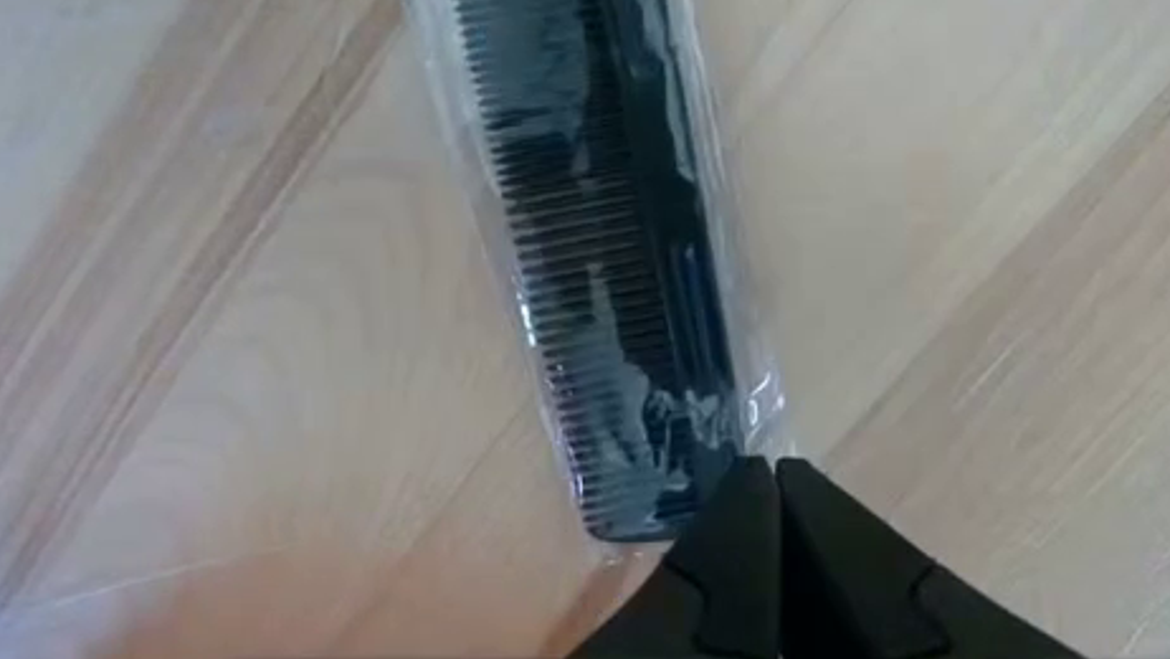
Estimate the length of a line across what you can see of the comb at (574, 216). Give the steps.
Physical size ≈ 3.0 cm
Opposite edges: (505, 230), (701, 191)
Apparent size = sqrt((701 - 505)^2 + (230 - 191)^2) = 200 px
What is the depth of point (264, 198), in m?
0.12
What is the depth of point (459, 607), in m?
0.15
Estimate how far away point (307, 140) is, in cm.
11.8
